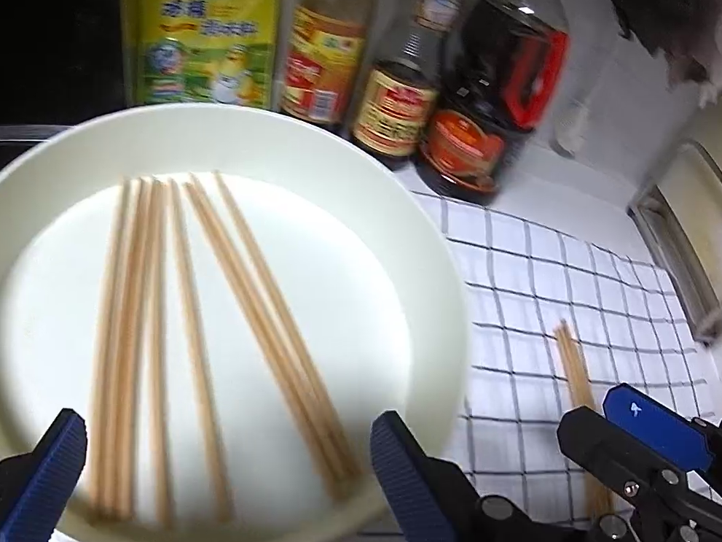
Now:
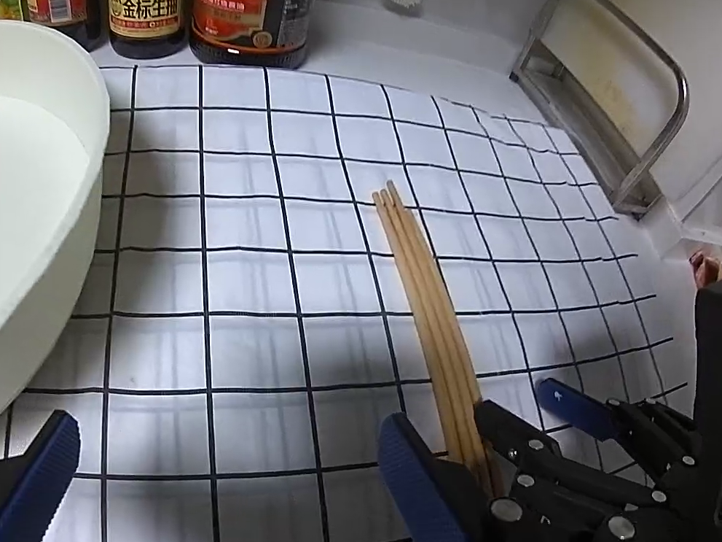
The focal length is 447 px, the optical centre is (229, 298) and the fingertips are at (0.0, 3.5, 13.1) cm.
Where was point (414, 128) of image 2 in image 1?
[577, 273]
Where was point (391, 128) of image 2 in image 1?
[564, 273]
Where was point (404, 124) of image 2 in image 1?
[572, 269]
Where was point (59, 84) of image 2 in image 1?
[368, 207]
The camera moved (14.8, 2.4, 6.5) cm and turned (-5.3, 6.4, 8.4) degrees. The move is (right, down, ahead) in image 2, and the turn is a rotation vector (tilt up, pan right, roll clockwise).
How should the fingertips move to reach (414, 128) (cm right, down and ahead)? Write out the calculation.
In image 1: (577, 273)
Lens distortion: too large to triangulate
Depth ≈ 29.5 cm
Right of the camera ≈ 13.8 cm
Down from the camera ≈ -12.6 cm
From the fingertips = (right, down, depth) - fingertips = (13.8, -12.6, 29.5) - (0.0, 3.5, 13.1) = (13.8, -16.1, 16.4) cm
Is that point where the fingertips would close? no
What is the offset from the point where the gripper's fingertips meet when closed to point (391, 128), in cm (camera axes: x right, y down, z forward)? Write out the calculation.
In image 1: (564, 273)
Lens distortion: too large to triangulate
Depth ≈ 29.2 cm
Right of the camera ≈ 11.8 cm
Down from the camera ≈ -12.3 cm
From the fingertips = (right, down, depth) - fingertips = (11.8, -12.3, 29.2) - (0.0, 3.5, 13.1) = (11.8, -15.8, 16.1) cm
Is that point where the fingertips would close? no
